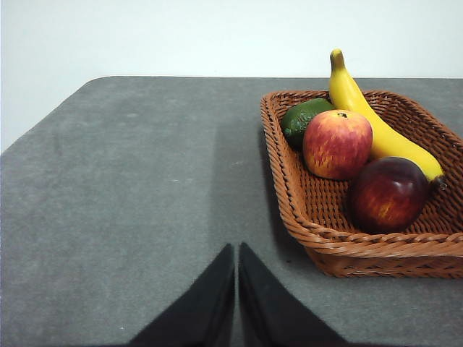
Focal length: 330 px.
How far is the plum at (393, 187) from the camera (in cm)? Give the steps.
Real size ≈ 6.9 cm
Opposite edges: (360, 228), (414, 163)
Size in the image = √((414 - 360)² + (228 - 163)²) = 85 px
Depth = focal length · real size / size in the image = 330 · 6.9 / 85 = 26.8 cm
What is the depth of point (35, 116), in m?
0.718
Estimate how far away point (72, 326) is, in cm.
22.0
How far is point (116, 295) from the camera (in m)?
0.241
